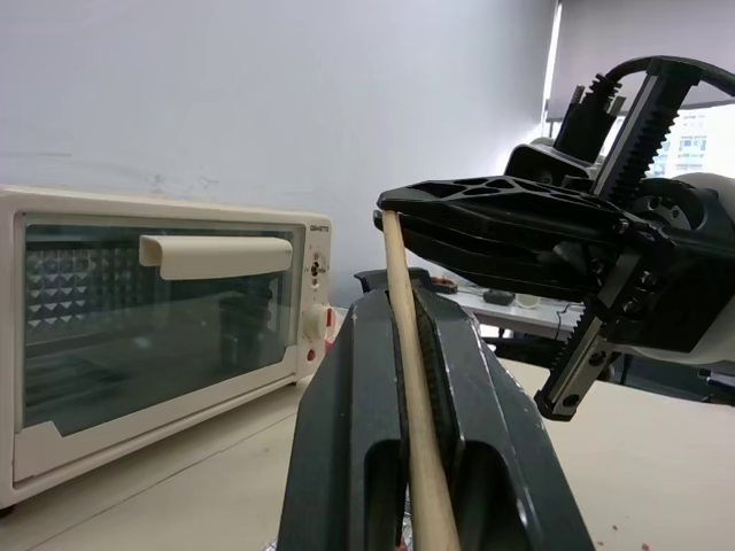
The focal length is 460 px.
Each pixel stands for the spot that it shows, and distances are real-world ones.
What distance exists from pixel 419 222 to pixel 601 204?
0.055 meters

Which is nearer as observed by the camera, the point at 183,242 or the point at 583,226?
the point at 583,226

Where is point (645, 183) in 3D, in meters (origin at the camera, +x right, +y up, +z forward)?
(0.096, 0.034, 0.152)

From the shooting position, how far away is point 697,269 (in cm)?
12.6

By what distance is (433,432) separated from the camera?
65 mm

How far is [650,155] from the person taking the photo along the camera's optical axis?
0.146 metres

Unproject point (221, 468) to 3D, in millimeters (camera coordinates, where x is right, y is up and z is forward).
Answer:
(-114, -151, 364)

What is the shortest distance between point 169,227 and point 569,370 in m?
0.281

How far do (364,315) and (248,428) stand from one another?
397mm

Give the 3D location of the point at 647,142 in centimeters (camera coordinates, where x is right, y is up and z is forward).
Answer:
(9.2, 4.5, 14.5)

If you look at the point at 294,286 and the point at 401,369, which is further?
the point at 294,286

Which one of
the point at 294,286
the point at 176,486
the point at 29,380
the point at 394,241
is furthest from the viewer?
the point at 294,286

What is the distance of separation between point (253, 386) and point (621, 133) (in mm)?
390

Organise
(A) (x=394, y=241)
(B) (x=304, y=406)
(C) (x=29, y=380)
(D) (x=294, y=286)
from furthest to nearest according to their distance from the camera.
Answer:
(D) (x=294, y=286) > (C) (x=29, y=380) > (A) (x=394, y=241) > (B) (x=304, y=406)

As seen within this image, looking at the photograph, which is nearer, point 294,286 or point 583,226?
point 583,226

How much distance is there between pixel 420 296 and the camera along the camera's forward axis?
0.294 feet

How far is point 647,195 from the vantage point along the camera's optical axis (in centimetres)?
15.2

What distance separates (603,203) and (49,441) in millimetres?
329

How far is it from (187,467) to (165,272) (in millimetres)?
166

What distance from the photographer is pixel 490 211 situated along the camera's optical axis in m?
0.122

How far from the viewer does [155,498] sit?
12.67 inches

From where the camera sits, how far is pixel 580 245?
13.2 centimetres

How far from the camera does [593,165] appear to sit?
0.177 metres
